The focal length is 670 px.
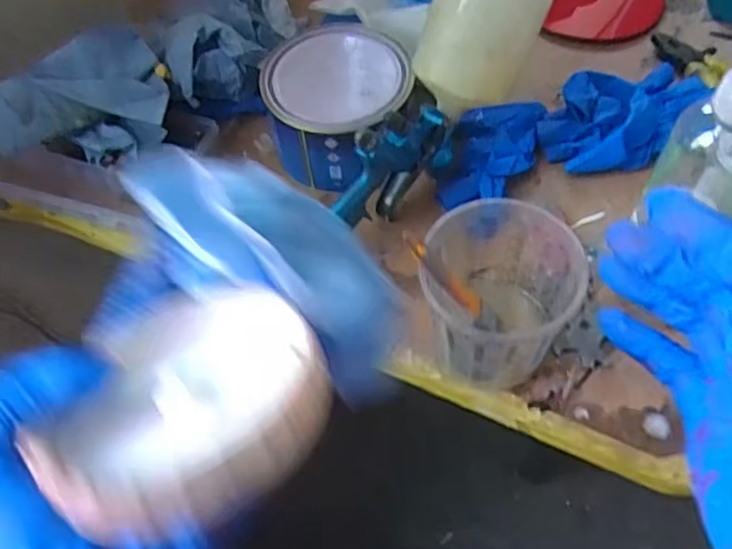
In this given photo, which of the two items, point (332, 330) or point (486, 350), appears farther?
point (486, 350)

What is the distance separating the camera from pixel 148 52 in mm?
616

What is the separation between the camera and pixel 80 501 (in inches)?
9.17

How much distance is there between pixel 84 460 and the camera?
0.236 m

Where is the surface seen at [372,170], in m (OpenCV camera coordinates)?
(0.005, -0.083, 0.537)

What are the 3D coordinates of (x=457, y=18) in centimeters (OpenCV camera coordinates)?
(6.9, -19.5, 51.2)

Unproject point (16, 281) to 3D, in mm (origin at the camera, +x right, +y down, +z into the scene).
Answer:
(-368, 8, 710)

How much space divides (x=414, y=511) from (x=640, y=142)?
836 millimetres

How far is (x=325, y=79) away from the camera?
0.587m

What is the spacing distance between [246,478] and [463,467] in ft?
3.595

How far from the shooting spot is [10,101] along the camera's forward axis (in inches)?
22.62

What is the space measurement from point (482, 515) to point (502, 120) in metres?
0.830

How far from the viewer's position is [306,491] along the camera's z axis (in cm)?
115.8

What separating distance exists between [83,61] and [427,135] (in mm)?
307

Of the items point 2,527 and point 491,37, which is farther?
point 491,37

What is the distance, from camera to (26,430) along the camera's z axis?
223mm

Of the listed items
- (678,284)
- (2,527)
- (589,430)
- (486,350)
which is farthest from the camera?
(589,430)

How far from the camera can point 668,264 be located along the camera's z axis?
26.2 centimetres

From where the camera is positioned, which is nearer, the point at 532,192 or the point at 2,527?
the point at 2,527

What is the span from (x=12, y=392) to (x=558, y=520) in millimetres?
1163

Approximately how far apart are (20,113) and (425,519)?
3.085 feet

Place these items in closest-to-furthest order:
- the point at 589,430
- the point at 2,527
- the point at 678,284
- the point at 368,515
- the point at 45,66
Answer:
the point at 2,527 → the point at 678,284 → the point at 589,430 → the point at 45,66 → the point at 368,515

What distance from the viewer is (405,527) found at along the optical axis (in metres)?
1.194
